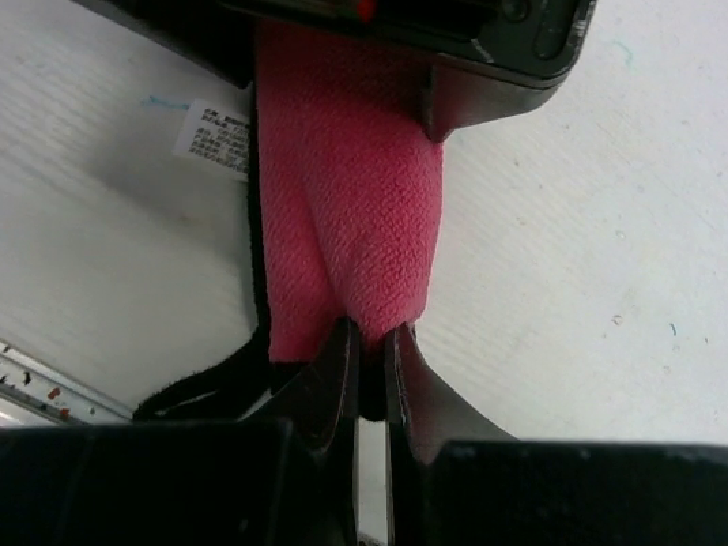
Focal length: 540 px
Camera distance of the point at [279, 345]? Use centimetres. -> approx. 14.7 centimetres
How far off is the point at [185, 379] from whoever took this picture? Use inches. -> approx. 6.2 inches
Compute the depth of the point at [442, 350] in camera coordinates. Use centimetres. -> approx. 18.6 centimetres
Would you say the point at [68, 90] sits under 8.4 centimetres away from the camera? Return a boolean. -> false
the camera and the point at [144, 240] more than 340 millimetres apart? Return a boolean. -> false
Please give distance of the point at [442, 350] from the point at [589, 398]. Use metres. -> approx. 0.066 metres
